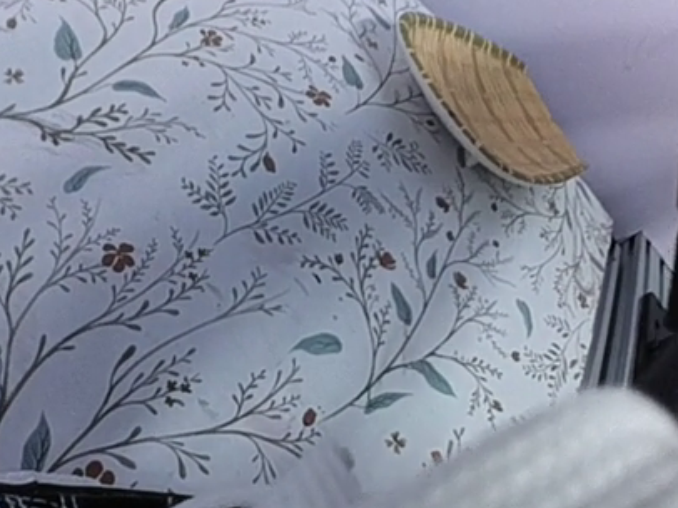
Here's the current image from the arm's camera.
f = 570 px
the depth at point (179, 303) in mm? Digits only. 218
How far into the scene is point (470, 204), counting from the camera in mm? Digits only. 383
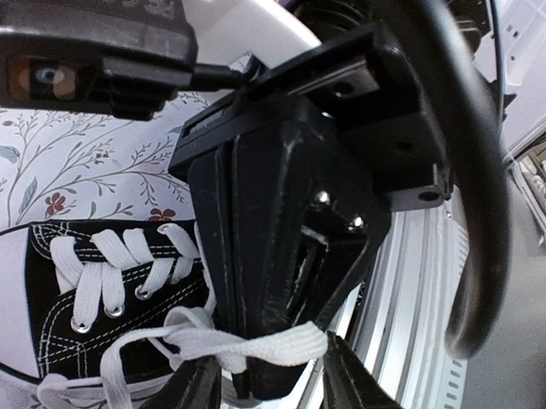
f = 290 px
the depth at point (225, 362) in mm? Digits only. 75
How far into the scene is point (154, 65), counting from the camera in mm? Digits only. 53
